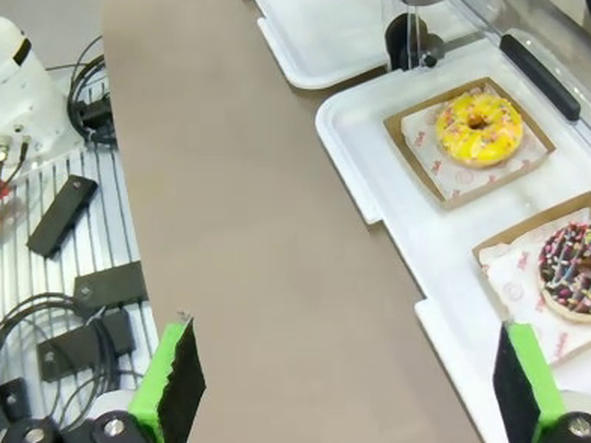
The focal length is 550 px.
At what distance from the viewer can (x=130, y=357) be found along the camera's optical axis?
704mm

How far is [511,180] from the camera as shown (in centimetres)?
53.1

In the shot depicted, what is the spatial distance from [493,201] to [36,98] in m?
0.755

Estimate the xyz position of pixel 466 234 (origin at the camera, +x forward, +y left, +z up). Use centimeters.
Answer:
(51.8, -16.7, -1.4)

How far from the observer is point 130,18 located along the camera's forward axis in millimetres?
861

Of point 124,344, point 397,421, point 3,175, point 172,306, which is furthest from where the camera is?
point 3,175

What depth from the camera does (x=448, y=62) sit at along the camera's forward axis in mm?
627

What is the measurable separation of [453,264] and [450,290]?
0.027m

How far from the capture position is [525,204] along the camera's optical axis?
51.6 cm

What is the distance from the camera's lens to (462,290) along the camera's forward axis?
491mm

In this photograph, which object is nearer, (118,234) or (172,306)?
(172,306)

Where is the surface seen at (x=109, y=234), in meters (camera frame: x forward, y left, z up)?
(0.806, 0.285, -0.022)

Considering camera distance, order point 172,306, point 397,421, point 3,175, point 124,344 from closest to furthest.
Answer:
point 397,421, point 172,306, point 124,344, point 3,175

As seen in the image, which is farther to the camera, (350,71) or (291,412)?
(350,71)

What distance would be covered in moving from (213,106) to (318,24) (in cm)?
18.9

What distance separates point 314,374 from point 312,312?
0.062 meters

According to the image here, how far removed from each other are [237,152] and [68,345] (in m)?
0.367

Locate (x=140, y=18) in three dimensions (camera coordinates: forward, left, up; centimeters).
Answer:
(85.0, 26.3, 33.5)

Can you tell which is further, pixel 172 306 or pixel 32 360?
pixel 32 360

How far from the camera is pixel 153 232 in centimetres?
61.1

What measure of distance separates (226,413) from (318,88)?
389 mm

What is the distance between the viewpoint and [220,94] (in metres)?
0.707

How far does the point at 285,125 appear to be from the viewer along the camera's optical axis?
650 mm
